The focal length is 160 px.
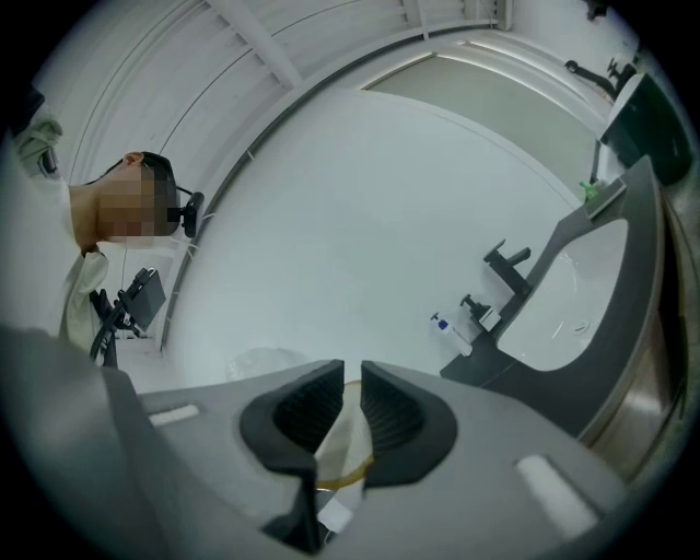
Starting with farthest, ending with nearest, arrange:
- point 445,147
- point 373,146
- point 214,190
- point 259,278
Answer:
point 214,190
point 259,278
point 373,146
point 445,147

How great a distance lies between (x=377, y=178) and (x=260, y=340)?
1.036 metres

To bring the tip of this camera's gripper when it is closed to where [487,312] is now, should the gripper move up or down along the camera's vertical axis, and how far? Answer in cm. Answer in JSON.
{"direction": "down", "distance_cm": 5.4}

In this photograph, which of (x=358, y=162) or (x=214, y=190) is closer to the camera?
(x=358, y=162)

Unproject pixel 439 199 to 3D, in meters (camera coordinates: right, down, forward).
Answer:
(0.356, -0.320, 0.584)

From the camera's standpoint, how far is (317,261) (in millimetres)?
742

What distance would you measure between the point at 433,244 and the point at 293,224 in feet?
2.260

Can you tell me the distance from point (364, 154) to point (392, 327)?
0.844 m

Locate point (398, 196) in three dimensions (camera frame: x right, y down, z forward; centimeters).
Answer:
(20.2, -35.1, 64.6)

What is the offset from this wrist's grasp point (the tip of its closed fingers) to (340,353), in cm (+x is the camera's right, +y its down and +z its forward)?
(-3.8, 26.3, 54.2)

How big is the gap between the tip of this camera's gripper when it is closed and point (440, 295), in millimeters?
546

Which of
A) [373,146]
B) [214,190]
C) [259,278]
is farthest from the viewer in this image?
[214,190]

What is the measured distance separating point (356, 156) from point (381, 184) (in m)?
0.251

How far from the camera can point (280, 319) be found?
782 millimetres

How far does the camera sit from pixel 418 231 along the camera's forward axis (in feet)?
1.972

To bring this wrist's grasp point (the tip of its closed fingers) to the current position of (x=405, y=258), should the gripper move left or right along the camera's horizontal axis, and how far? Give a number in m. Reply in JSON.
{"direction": "right", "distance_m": 0.212}

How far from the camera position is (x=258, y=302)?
856mm

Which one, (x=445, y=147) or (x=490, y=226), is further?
(x=445, y=147)

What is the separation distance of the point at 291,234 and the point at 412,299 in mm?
671

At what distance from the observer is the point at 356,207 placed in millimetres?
711

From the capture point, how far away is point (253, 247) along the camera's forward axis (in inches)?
36.78

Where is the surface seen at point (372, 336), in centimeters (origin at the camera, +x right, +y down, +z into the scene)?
(8.1, 22.5, 61.2)

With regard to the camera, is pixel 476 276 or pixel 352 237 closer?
pixel 476 276

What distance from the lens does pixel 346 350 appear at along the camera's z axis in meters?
0.642

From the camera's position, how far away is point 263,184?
100.6 cm

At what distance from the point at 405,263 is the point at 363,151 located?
2.110 ft

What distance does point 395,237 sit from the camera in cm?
63.0
